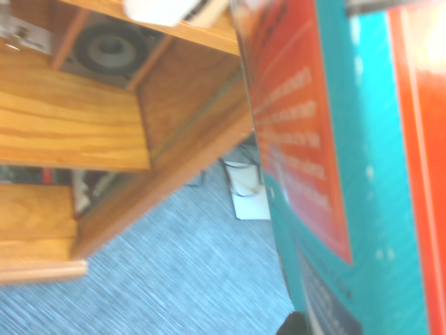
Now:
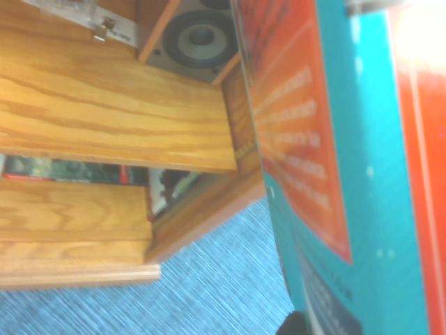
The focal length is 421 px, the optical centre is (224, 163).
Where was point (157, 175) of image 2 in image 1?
[79, 175]
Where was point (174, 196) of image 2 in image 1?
[96, 194]
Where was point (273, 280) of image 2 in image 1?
[200, 270]
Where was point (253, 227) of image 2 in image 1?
[181, 221]
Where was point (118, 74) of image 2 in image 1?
[32, 81]
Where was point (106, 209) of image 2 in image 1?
[30, 208]
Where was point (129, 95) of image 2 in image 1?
[42, 101]
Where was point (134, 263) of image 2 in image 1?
[59, 260]
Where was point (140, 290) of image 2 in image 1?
[67, 286]
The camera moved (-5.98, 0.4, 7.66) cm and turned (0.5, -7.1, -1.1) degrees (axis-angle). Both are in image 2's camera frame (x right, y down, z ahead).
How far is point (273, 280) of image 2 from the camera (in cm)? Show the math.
Same point in image 1: (200, 270)
Lens distortion: small
Corrected for the turn = (200, 270) rotated by (-0.5, 7.1, 1.1) degrees = (250, 274)
Parallax in x = 250 - 273 = -23 px
Pixels from centre = 250 - 224 = 26 px
Depth = (focal length * move right - pixels from centre * move ahead) / parallax = (421 * (-5.98) - 26 * 7.66) / (-23) = (-2517.58 - 199.16) / (-23) = -2716.74 / (-23) = 118.1 cm
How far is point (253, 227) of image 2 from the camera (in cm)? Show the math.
Same point in image 1: (181, 221)
Lens distortion: small
Corrected for the turn = (181, 221) rotated by (-0.5, 7.1, 1.1) degrees = (232, 224)
Parallax in x = 232 - 253 = -21 px
Pixels from centre = 232 - 224 = 8 px
Depth = (focal length * move right - pixels from centre * move ahead) / parallax = (421 * (-5.98) - 8 * 7.66) / (-21) = (-2517.58 - 61.28) / (-21) = -2578.86 / (-21) = 122.8 cm
